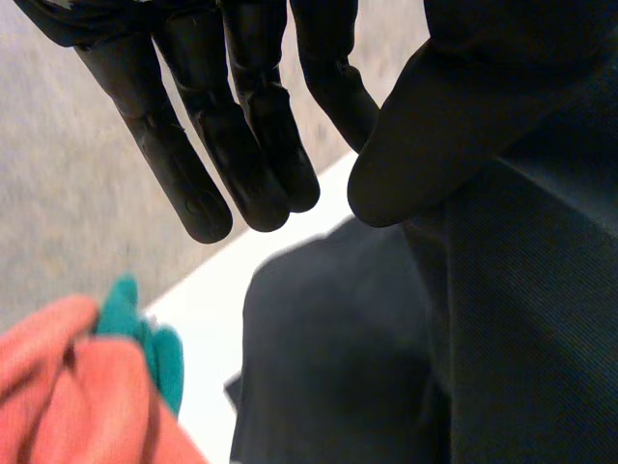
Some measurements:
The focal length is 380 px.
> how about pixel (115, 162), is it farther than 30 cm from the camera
Yes.
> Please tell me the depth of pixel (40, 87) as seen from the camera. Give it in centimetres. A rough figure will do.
Close to 55 cm.
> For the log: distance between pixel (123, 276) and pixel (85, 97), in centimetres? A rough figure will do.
About 29 cm.
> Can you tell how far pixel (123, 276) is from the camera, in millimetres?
Maybe 633 mm.
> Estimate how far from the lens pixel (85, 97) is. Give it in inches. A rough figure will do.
23 in.
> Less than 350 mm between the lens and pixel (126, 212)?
No.
